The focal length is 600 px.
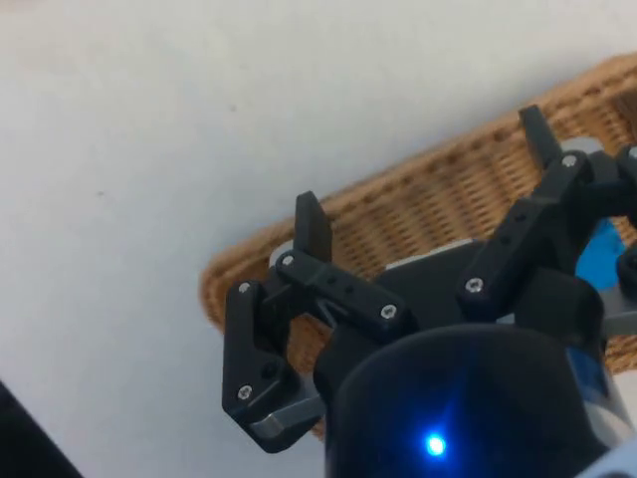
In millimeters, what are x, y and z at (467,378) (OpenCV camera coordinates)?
(27, 24, 113)

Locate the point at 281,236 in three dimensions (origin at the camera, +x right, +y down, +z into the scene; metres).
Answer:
(-0.022, -0.007, 0.340)

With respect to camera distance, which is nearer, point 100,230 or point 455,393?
point 455,393

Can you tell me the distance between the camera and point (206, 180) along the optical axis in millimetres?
399

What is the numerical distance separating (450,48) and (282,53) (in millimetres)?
96

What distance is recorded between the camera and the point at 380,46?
347mm

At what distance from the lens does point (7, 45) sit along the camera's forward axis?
362mm

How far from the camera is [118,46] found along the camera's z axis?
35.7 cm

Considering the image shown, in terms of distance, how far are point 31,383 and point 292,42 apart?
358 millimetres

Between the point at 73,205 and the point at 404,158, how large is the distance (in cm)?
22.6

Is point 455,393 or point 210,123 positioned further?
point 210,123

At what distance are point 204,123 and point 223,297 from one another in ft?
0.36

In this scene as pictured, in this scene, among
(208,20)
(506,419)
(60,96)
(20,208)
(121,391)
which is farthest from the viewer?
(121,391)

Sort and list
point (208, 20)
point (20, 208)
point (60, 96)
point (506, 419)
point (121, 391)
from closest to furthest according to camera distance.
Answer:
point (506, 419) < point (208, 20) < point (60, 96) < point (20, 208) < point (121, 391)

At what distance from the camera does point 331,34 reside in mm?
346

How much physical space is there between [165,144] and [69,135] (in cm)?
6.2

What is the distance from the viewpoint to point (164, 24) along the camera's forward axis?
34.9cm

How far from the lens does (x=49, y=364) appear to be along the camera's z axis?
0.49 m

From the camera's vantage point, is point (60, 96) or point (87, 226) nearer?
point (60, 96)

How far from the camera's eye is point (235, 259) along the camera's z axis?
0.35 metres

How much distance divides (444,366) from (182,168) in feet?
1.02

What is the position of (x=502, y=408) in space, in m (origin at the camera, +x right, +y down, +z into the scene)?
(0.032, 0.028, 0.106)

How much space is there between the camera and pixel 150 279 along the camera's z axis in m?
0.44
